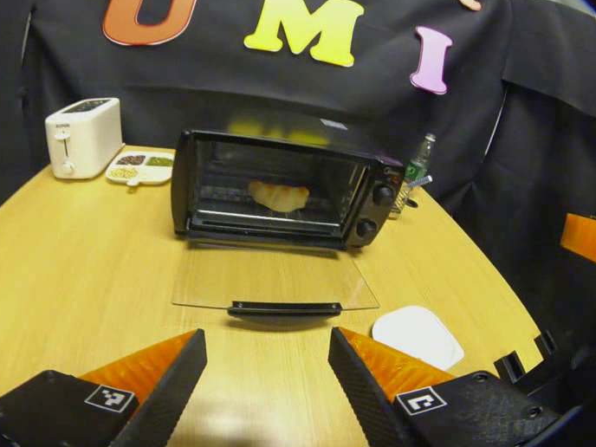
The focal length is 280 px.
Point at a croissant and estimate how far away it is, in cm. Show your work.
Pixel: (283, 199)
Edge pixels: (249, 194), (306, 201)
Size in pixels = sqrt((306 - 249)^2 + (201 - 194)^2) = 57 px
Physical size ≈ 9.3 cm
Distance from the camera = focal length * physical size / size in pixels = 280 * 9.3 / 57 = 45.7 cm
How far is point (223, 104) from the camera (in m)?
0.715
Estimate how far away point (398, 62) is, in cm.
68.2
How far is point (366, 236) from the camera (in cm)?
42.2
